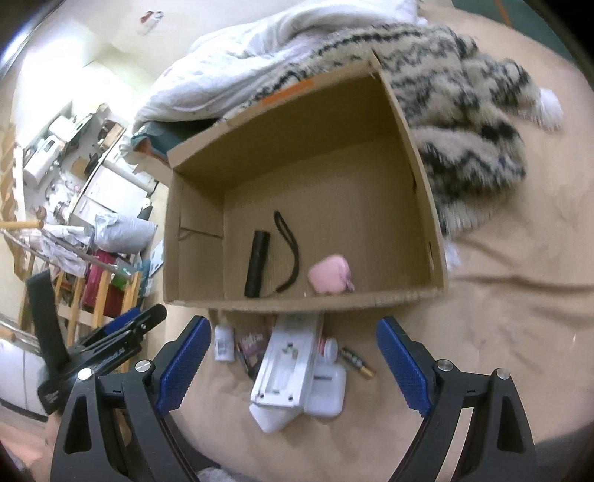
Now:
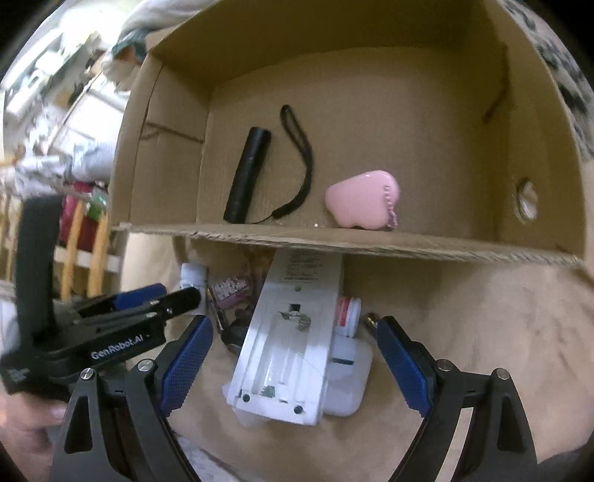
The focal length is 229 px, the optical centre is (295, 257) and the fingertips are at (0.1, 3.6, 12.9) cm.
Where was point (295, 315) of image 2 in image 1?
[290, 349]
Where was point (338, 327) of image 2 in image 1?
[319, 355]
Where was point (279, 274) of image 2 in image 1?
[281, 327]
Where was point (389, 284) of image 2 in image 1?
[354, 327]
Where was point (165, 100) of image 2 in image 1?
[191, 208]
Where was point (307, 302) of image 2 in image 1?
[297, 341]
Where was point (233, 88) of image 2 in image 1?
[238, 193]
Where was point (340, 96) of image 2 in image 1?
[312, 199]
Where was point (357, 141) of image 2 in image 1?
[325, 233]
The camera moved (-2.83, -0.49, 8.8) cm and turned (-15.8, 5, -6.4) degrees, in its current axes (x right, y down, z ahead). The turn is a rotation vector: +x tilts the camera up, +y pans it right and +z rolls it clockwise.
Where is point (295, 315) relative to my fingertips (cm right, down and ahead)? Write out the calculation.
Same point in image 1: (290, 349)
Lens distortion: too large to triangulate
Depth by eye ≈ 11.8 cm
Right of the camera = (x − centre x) × depth ÷ focal length = (295 − 295) × 11.8 ÷ 229 = 0.0 cm
Down from the camera = (y − centre y) × depth ÷ focal length = (315 − 257) × 11.8 ÷ 229 = 3.0 cm
From the fingertips = (right, down, depth) − fingertips = (0.0, 3.0, 11.8) − (0.1, 3.6, 12.9) = (-0.1, -0.6, -1.1) cm
Between the fingers? yes
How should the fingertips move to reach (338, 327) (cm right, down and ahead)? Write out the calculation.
Same point in image 1: (319, 355)
Lens distortion: small
Without the rotation = (319, 355) rotated by (15.8, -5, 6.4) degrees = (291, 287)
Parallax in x = 291 − 338 = -47 px
Pixels from centre = 291 − 295 = -4 px
Depth = (focal length × move right − pixels from centre × move ahead) ÷ parallax = (229 × (-2.83) − (-4) × 8.8) ÷ (-47) = (-648.07 − (-35.2)) ÷ (-47) = -612.87 ÷ (-47) = 13.0 cm
Right of the camera ≈ 2.5 cm
Down from the camera ≈ 4.2 cm
From the fingertips = (right, down, depth) − fingertips = (2.5, 4.2, 13.0) − (0.1, 3.6, 12.9) = (2.4, 0.6, 0.1) cm
Between the fingers? maybe
